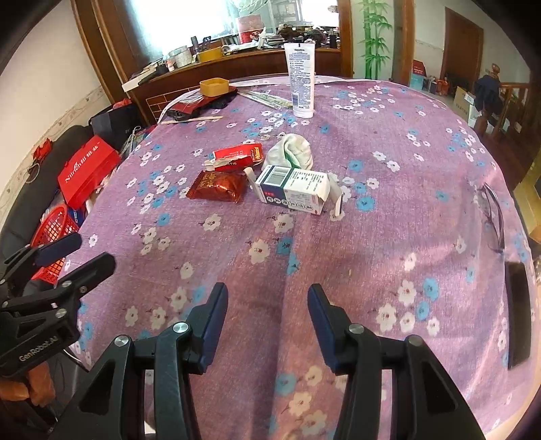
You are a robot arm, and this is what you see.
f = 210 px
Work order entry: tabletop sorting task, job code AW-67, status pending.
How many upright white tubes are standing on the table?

Just one.

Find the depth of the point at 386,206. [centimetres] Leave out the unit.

23.1

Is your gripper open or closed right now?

It is open.

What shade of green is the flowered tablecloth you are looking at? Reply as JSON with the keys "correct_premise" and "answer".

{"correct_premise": false, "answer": "The flowered tablecloth is not green; it is a mauve-purple colour."}

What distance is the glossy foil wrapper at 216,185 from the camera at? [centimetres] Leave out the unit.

25.1

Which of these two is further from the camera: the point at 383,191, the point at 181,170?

point at 181,170

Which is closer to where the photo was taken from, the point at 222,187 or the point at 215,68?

point at 222,187

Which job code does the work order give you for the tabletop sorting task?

The job code is AW-67.

